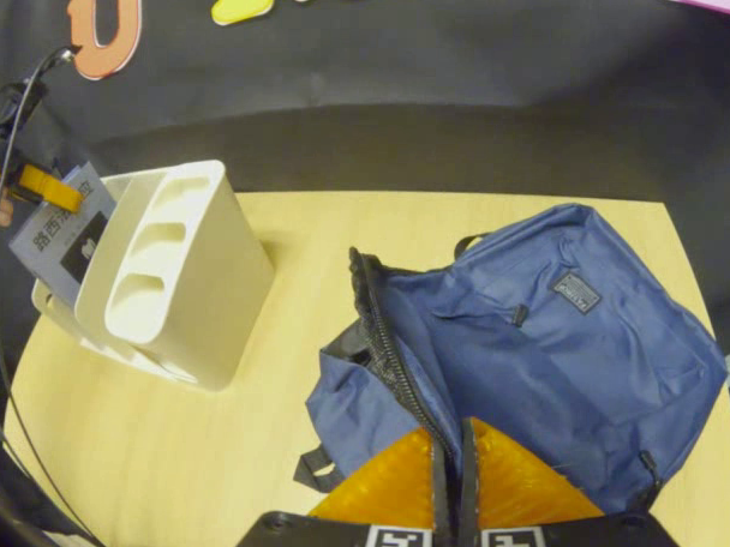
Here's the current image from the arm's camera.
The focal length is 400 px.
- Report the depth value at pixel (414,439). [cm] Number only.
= 12.2
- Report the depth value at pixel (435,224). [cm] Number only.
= 53.5
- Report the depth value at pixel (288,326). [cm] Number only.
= 48.0
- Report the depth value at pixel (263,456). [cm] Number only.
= 37.4
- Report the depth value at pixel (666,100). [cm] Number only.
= 30.5
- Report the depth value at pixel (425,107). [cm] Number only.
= 45.0
